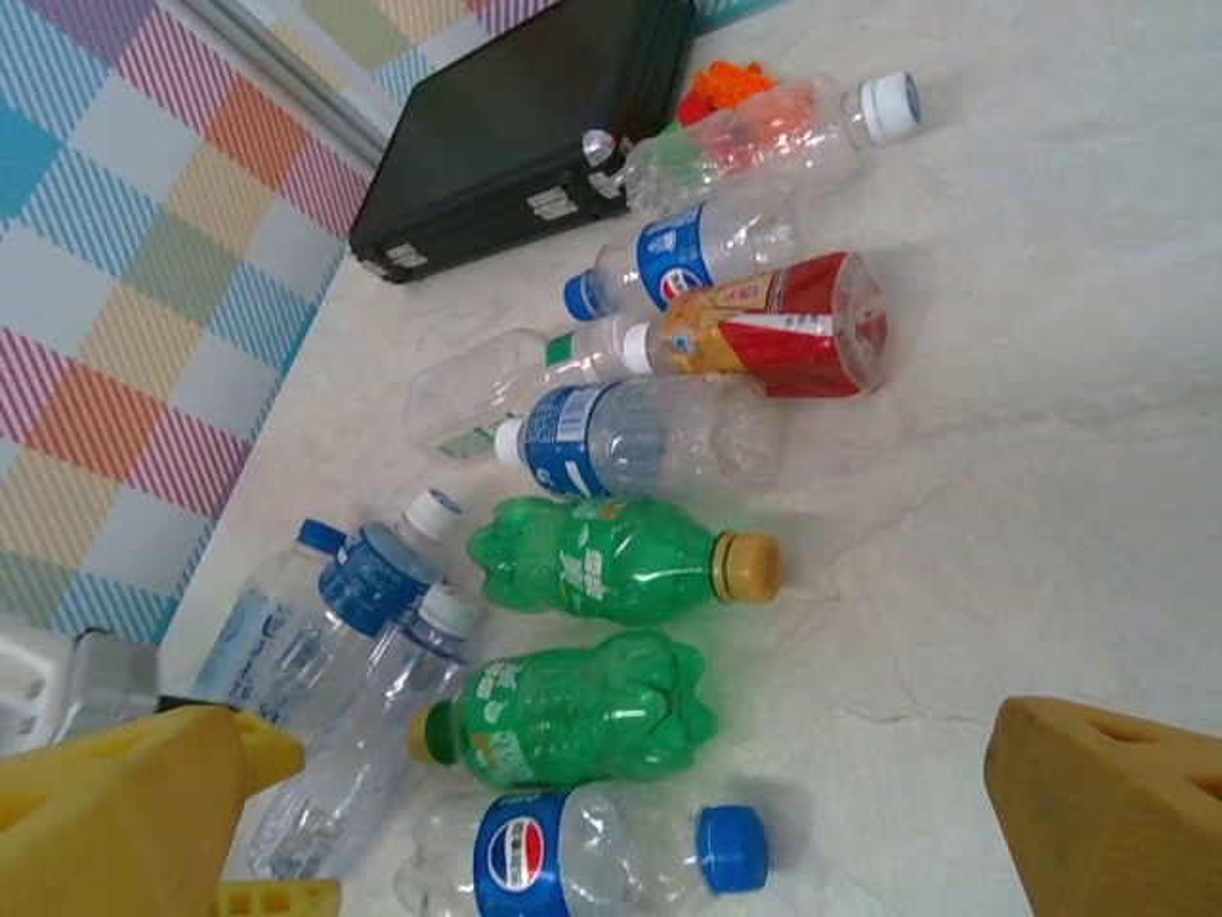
Suppose a hand passes sideways just in front of the lens, blocking the white cap near 888,96 earlier than the green plastic bottle near 554,717. From which side, right or left, did it enter?
a: left b: right
Answer: b
Would a hand coming straight in from the left edge of the frame pass the white cap near 888,96's horizontal position before reaching the green plastic bottle near 554,717's?
a: no b: yes
Answer: a
Suppose the photo is turned upside down. Does the blue cap near 732,841 end up nearer the top than the white cap near 888,96?
a: yes b: no
Answer: a
